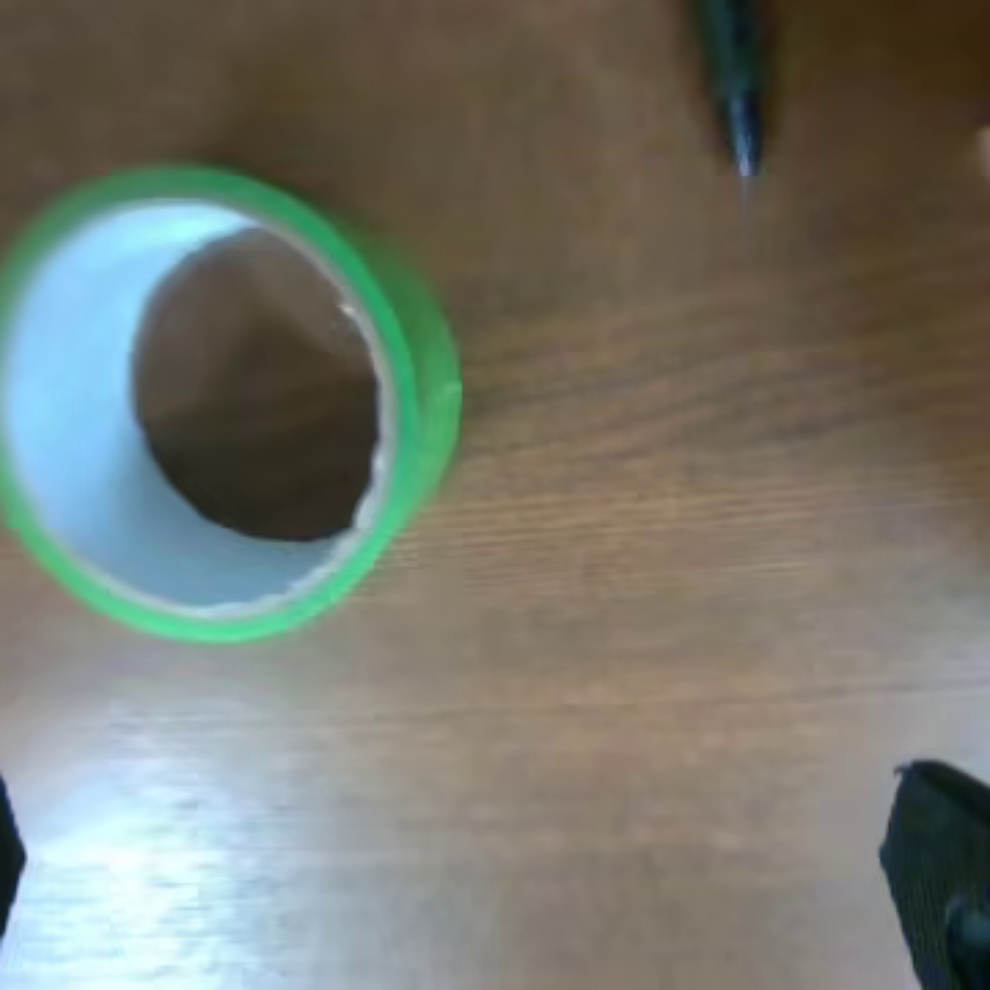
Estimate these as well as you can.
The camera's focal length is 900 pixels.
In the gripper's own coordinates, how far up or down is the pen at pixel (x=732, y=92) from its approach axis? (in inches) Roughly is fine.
up 3 inches
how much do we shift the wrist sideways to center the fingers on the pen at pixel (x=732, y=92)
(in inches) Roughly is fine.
right 2 inches
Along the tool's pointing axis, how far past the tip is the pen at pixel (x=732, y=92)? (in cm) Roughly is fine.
about 13 centimetres
